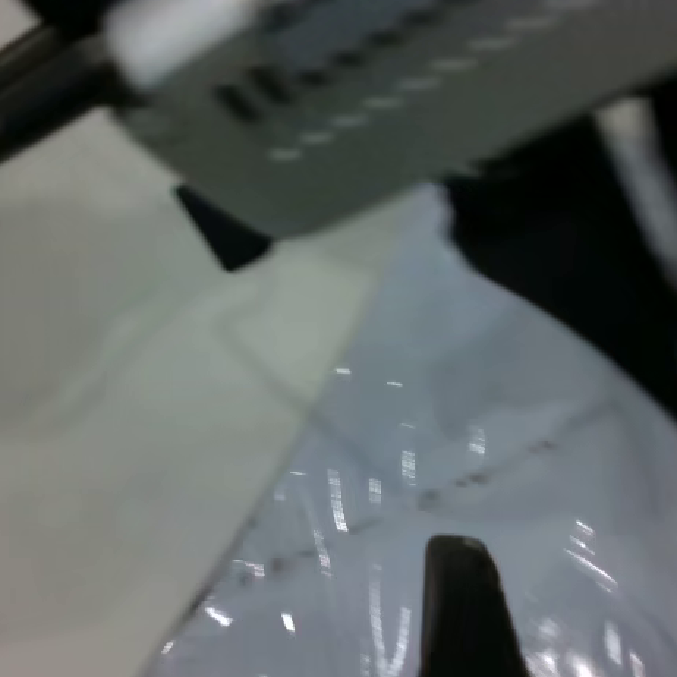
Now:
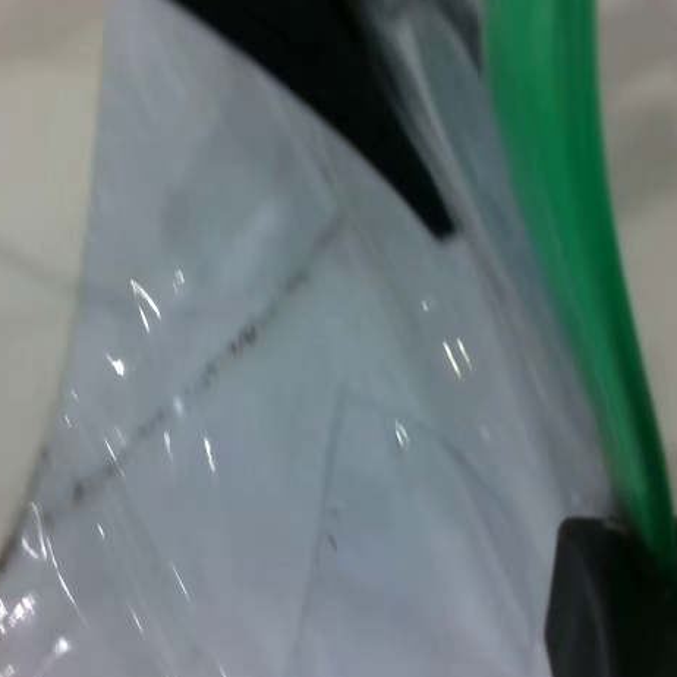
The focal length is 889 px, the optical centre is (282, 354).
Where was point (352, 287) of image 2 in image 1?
[617, 487]
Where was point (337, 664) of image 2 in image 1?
out of view
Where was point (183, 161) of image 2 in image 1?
[464, 348]
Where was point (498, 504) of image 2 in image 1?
out of view
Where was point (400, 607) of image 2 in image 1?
out of view
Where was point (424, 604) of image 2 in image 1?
out of view
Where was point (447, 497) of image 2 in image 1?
out of view
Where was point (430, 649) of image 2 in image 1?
out of view
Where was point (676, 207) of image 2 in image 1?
out of view
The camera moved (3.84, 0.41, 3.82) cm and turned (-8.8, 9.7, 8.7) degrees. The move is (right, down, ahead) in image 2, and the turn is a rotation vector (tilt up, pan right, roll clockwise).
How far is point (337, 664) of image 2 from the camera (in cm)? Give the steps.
Match in image 1: out of view, so can't triangulate
Estimated depth ≈ 25.1 cm
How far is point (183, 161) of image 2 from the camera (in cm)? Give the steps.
Match in image 1: (464, 348)
Lens distortion: small
With the camera's turn undone = (464, 348) rotated by (8.8, -9.7, -8.7) degrees = (299, 196)
Shift in x = 299 − 183 = 116 px
Pixels from centre = 299 − 282 = 17 px
Depth = (focal length × move right − pixels from centre × move ahead) / shift = (889 × 3.84 − 17 × 3.82) / 116 = (3413.76 − 64.94) / 116 = 3348.82 / 116 = 28.9 cm
